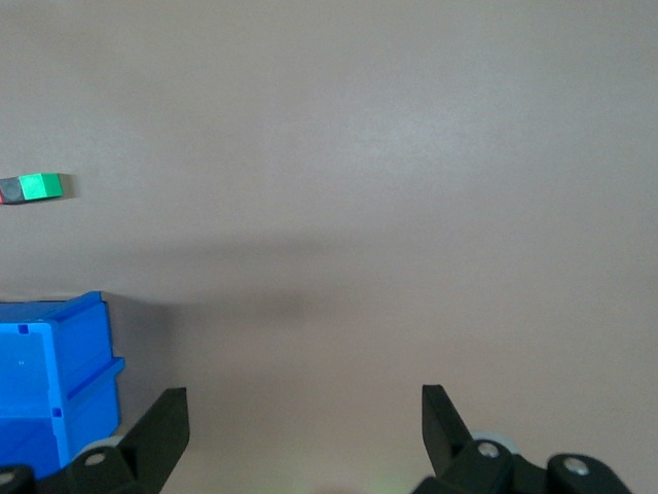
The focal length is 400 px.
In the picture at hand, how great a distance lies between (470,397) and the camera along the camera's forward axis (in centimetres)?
65.1

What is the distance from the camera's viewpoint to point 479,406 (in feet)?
2.143

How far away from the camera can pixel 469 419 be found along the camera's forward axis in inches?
25.90

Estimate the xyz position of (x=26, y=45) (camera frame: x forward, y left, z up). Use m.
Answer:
(0.593, 0.458, 0.304)

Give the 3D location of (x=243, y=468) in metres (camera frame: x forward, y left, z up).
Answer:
(0.696, 0.156, -0.388)

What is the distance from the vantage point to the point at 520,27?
1.809ft

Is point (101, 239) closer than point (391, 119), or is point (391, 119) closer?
point (391, 119)

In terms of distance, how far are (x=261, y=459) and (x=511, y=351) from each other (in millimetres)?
462

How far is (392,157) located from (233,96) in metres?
0.253

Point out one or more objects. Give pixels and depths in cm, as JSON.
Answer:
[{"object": "green cube", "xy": [44, 187], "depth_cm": 58.7}, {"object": "black cube", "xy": [11, 189], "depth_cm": 58.6}]

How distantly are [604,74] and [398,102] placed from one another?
0.952 ft

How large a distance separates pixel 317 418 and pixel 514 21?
0.678m

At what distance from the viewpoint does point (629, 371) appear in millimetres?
629

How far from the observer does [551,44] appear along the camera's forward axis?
0.553 m

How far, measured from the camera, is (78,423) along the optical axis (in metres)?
0.563

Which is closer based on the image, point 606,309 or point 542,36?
point 542,36

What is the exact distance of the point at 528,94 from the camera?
0.566 metres
